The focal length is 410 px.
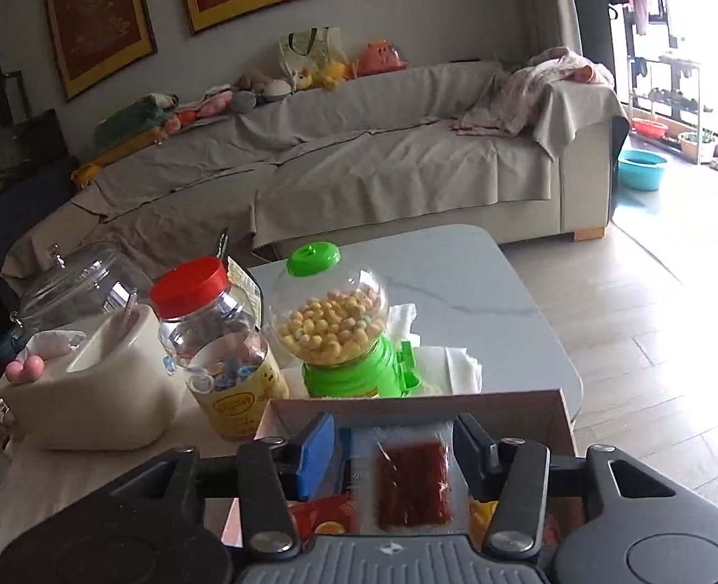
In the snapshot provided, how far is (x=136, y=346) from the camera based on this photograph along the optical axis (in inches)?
12.96

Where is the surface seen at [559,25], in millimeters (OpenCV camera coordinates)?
(835, -1194, 1340)

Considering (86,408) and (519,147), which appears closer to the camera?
(86,408)

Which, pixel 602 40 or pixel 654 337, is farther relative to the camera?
pixel 602 40

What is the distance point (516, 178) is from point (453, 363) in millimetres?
1206

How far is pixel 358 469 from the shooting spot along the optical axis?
9.12 inches

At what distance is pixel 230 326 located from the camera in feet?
0.968

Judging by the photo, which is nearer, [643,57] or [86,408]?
[86,408]

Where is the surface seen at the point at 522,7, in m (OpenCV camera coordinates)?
(0.793, -1.504, 1.604)

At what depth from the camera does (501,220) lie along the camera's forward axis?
142.7 cm

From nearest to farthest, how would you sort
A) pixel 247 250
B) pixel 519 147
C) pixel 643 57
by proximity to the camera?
pixel 519 147 < pixel 247 250 < pixel 643 57

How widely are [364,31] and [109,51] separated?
4.822 ft

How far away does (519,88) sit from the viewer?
4.329ft

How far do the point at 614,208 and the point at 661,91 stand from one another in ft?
6.745

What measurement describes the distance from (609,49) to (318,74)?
1.393m

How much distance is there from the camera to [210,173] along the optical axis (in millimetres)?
1886

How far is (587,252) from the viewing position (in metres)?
1.413

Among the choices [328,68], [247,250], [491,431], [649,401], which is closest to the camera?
[491,431]

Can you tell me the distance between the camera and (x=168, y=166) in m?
1.875

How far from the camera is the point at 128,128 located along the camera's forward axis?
5.813 feet

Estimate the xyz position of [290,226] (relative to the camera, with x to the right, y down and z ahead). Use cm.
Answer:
(-24.1, -23.4, 141.6)

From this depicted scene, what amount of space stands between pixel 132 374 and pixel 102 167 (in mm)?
2157

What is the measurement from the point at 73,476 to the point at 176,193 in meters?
1.661
